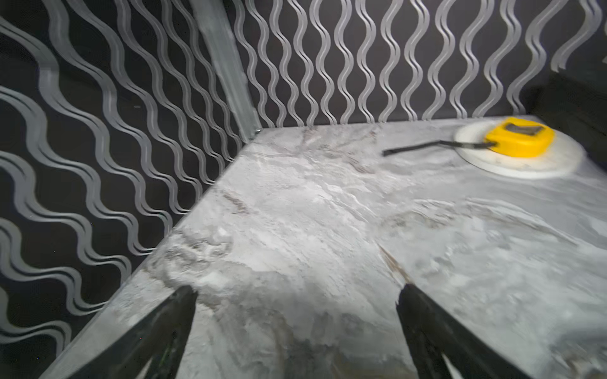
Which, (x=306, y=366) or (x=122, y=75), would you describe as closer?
(x=306, y=366)

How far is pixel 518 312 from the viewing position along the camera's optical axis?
15.4 centimetres

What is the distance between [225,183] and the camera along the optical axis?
1.229ft

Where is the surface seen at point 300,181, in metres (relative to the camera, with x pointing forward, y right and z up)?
(0.327, 0.003, -0.002)

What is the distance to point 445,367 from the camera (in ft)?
0.257

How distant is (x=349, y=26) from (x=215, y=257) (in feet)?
1.345

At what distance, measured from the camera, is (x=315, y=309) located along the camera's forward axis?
0.184 meters

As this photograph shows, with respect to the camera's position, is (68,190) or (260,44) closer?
(68,190)

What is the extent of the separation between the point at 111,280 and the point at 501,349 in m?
0.386

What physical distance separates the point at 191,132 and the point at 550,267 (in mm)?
464

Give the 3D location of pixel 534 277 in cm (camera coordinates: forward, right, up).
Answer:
(16.8, 18.7, -7.3)

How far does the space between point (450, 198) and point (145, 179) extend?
39.5 cm

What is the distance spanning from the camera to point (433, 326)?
0.074 m

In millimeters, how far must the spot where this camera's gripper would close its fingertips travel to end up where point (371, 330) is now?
107

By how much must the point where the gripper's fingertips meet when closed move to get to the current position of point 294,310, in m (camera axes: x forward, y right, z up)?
(0.092, -0.004, -0.058)

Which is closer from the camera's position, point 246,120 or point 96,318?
point 96,318

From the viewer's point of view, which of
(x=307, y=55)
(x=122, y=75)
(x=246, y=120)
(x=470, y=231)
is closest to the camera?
(x=470, y=231)

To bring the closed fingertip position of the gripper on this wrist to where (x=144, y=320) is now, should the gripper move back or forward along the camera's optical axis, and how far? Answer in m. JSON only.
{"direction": "back", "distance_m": 0.023}

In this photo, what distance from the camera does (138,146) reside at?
29.4cm

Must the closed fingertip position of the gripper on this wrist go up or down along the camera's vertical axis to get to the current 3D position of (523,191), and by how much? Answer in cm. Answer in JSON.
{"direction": "up", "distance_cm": 3.8}

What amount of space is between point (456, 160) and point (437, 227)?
0.401 ft

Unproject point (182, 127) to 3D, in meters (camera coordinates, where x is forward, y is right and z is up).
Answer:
(0.359, -0.196, 0.083)

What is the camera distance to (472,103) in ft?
1.248

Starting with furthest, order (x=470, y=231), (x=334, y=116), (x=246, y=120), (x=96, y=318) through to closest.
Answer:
(x=246, y=120) → (x=334, y=116) → (x=96, y=318) → (x=470, y=231)

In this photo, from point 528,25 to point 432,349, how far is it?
0.457m

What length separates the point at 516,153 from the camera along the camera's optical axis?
254 millimetres

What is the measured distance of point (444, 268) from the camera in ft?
0.615
